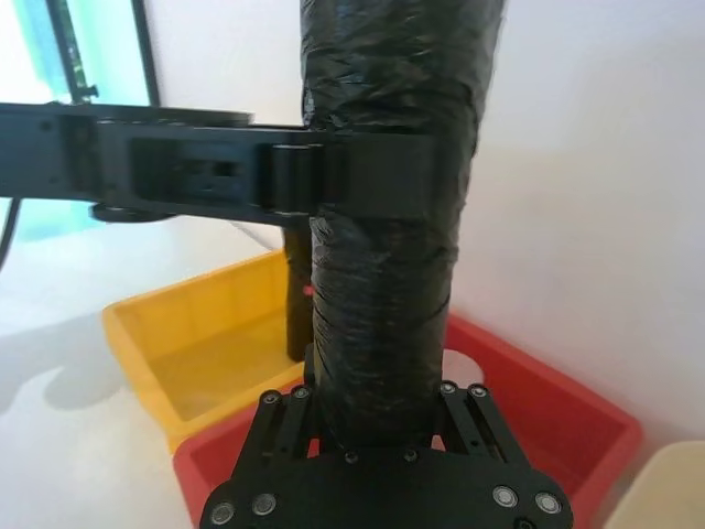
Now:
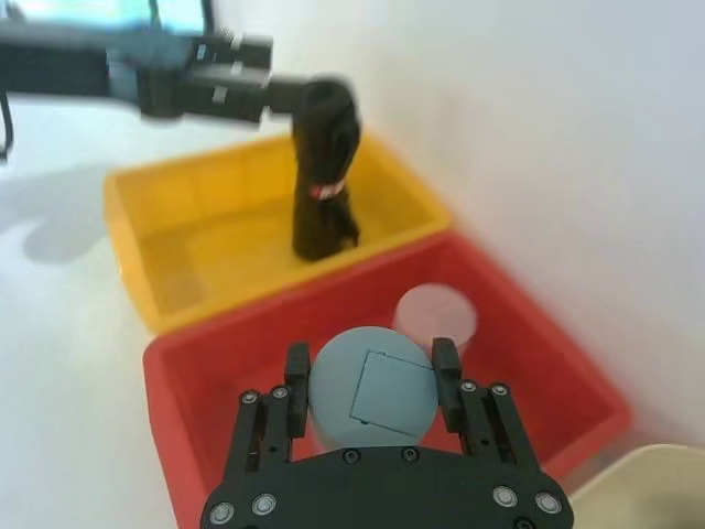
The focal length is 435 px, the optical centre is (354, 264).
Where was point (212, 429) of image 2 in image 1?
out of view
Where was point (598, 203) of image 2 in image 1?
[552, 251]
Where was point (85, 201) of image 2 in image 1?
[72, 344]
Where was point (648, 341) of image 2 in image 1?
[629, 357]
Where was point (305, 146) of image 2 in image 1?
[298, 248]
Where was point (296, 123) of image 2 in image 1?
[289, 230]
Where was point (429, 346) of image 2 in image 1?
hidden
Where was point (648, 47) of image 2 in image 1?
[552, 131]
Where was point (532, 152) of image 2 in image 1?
[488, 224]
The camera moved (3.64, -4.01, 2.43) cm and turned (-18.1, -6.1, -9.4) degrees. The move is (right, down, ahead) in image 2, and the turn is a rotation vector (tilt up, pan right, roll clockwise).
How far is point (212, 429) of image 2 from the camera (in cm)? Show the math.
In image 1: out of view, so can't triangulate
Depth by eye ~ 28.6 cm
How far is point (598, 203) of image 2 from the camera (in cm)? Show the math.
In image 1: (552, 251)
Lens distortion: small
With the camera's turn undone = (552, 251) rotated by (18.1, 6.1, 9.4) degrees = (635, 144)
Parallax in y = 144 - 203 = -59 px
Pixels from centre = 144 - 264 = -120 px
Depth = (focal length * move down - pixels from centre * move ahead) / parallax = (435 * (-4.01) - (-120) * 2.43) / (-59) = (-1744.35 - (-291.6)) / (-59) = -1452.75 / (-59) = 24.6 cm
